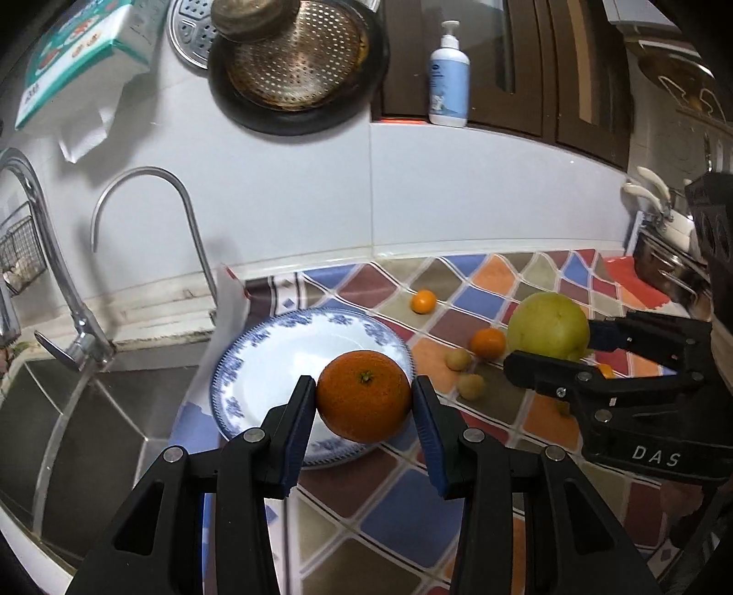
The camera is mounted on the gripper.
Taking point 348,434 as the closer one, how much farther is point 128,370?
Something like 8.3 in.
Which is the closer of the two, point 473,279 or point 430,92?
Point 430,92 is in front.
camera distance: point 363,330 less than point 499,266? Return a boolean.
true
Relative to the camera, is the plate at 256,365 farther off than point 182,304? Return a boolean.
false
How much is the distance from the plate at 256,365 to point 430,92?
I'd say 17.7 in.
